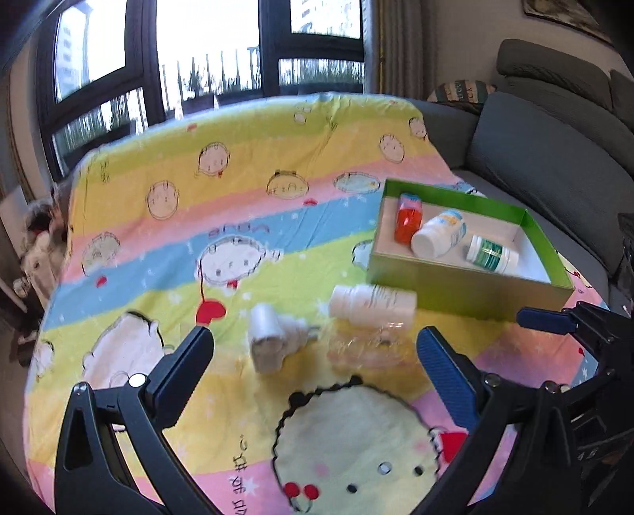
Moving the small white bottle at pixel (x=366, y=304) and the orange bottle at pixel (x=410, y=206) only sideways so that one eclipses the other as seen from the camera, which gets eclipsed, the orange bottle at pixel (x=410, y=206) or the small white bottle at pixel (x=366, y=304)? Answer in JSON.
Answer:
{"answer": "the orange bottle"}
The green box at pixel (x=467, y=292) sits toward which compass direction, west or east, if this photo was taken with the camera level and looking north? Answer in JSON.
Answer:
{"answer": "east"}
